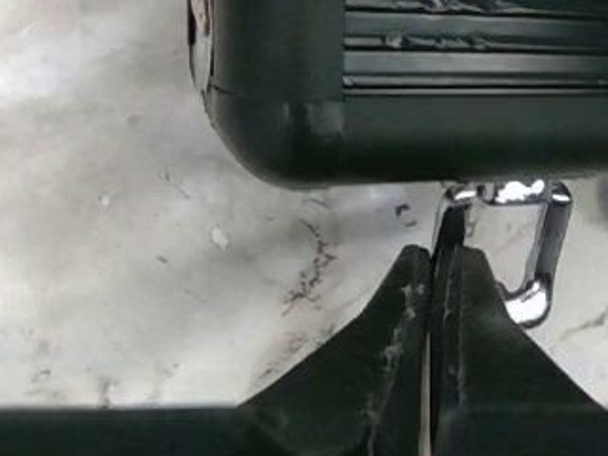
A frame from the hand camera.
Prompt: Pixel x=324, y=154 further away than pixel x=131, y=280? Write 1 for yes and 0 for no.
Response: 0

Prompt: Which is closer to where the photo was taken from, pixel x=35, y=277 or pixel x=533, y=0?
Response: pixel x=533, y=0

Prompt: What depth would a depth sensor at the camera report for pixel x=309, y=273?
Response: about 185 mm

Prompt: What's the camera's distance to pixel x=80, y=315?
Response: about 178 mm

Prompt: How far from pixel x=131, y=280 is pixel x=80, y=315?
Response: about 12 mm

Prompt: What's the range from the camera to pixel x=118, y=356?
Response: about 182 mm

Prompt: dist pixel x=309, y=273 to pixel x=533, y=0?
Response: about 92 mm

